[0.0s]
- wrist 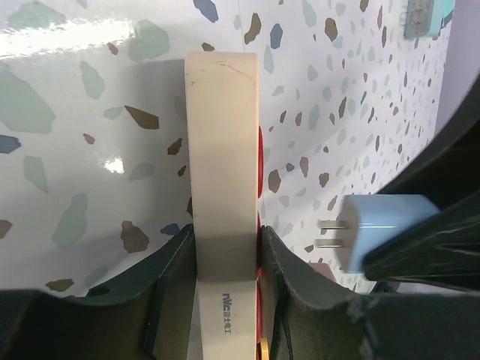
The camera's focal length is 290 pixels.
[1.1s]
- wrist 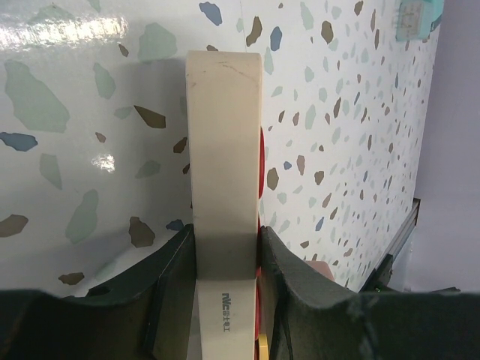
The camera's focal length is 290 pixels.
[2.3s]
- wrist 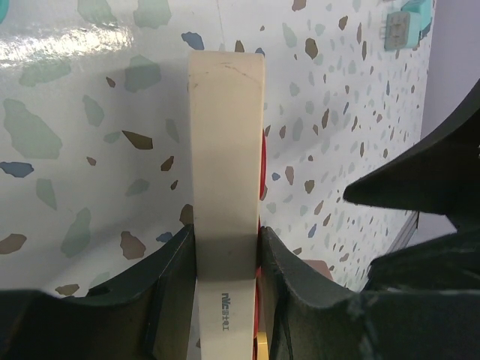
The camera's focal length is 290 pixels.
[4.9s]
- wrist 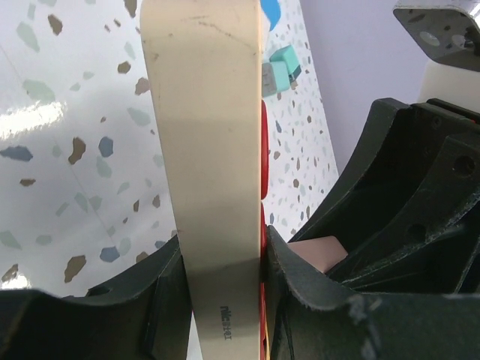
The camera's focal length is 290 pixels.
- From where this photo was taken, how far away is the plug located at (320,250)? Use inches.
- About 6.3 in.
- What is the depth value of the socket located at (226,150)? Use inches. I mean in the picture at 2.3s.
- I'd say 4.5 in.
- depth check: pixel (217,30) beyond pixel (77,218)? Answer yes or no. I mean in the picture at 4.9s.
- No
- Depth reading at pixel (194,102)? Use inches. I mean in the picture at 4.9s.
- 2.9 in or so.
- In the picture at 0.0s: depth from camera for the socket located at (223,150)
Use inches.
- Maybe 4.6 in.
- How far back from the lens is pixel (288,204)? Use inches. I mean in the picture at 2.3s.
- The camera is 10.8 in from pixel (288,204).
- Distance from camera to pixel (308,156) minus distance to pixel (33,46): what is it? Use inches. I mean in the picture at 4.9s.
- 13.5 in more distance.
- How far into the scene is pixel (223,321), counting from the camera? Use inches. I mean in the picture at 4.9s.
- 4.8 in.
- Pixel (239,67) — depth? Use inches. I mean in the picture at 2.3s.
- Approximately 4.1 in.
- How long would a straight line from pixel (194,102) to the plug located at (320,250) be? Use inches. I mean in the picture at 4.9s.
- ~4.6 in
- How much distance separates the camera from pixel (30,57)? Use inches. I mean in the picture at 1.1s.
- Roughly 4.0 in from the viewpoint.
